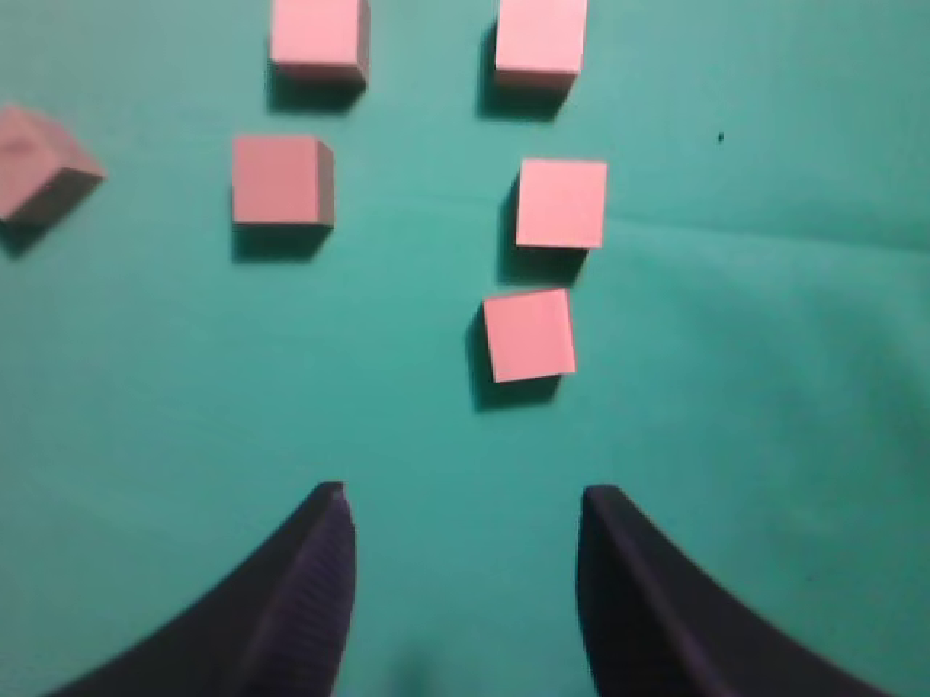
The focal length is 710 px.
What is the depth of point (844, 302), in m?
0.277
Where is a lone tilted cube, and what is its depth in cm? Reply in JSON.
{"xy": [37, 161], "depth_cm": 25.1}
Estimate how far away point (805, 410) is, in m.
0.279
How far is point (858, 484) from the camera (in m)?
0.280
